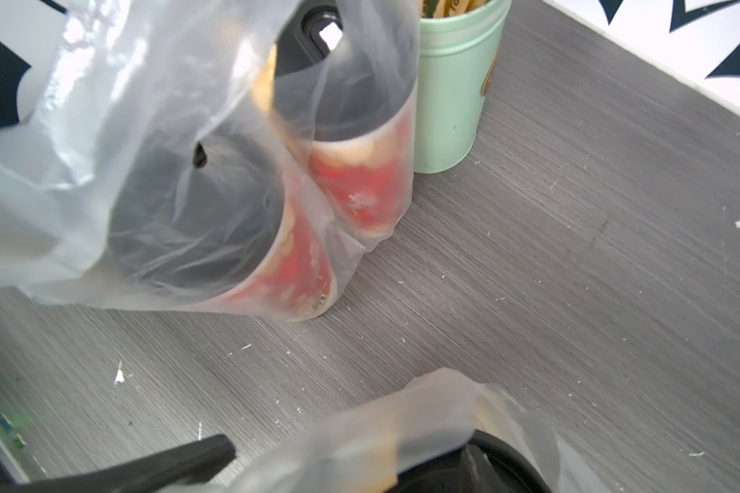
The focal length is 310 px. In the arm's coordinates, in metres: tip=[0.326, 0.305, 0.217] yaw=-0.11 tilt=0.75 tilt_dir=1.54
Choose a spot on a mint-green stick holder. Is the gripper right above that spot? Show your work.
Mint-green stick holder: pixel (450, 96)
Going straight down, the gripper lands at: (420, 406)
Error right in the image ~ 0.026 m
Error up in the image ~ 0.216 m
Image right, in the arm's axes = (cos(yaw), sin(yaw)) = (cos(-0.11), sin(-0.11)) = (0.994, -0.110)
Image up, in the arm's axes = (-sin(yaw), cos(yaw)) = (0.110, 0.994)
Move = error right * image right + error up * image up = 0.026 * (0.994, -0.110) + 0.216 * (0.110, 0.994) = (0.050, 0.212) m
Target = tip + move = (0.326, 0.305) + (0.050, 0.212) = (0.376, 0.517) m
Distance to move = sqrt(0.050**2 + 0.212**2) = 0.218 m
Lined up (within 0.02 m)? 0.218 >= 0.02, so no
